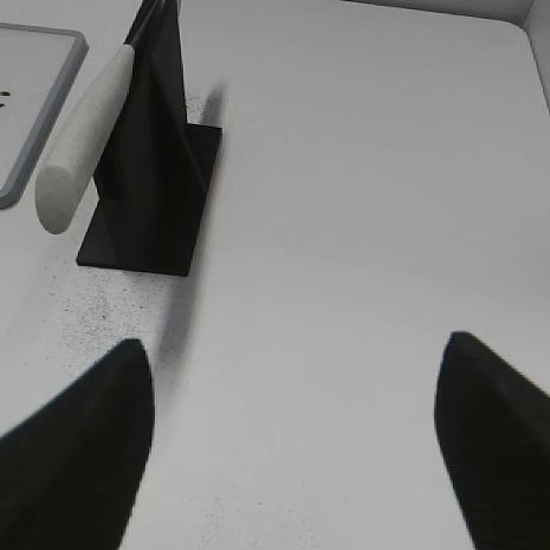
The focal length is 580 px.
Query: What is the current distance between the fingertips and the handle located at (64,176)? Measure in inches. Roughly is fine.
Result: 7
